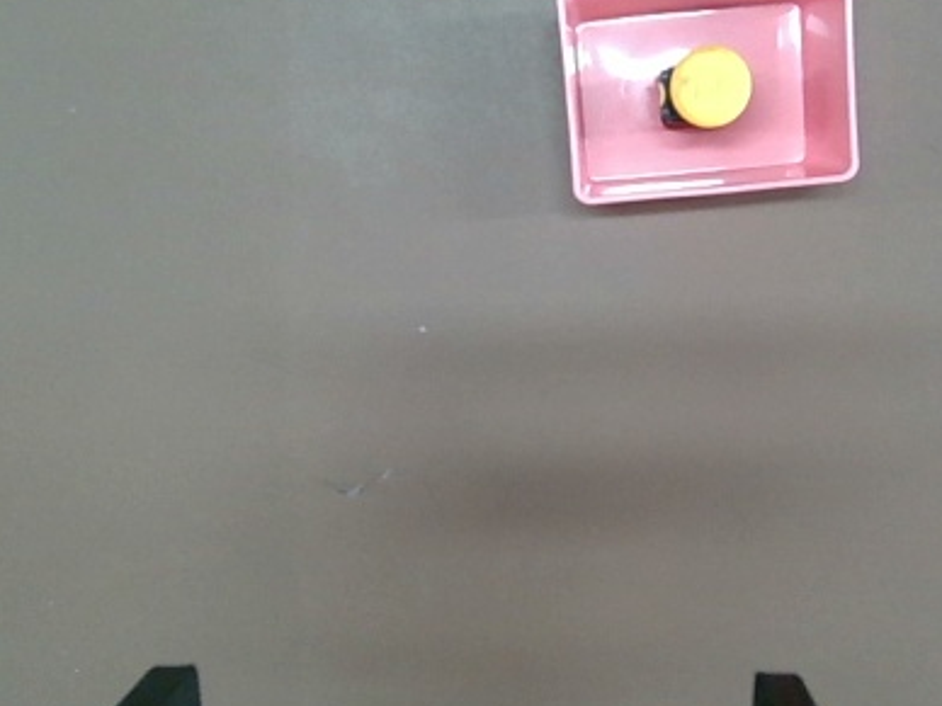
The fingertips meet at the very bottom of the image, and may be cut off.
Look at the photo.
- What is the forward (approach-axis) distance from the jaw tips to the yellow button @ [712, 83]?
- 12.2 inches
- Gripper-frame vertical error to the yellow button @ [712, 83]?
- up 6.2 inches
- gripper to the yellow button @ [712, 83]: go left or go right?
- right
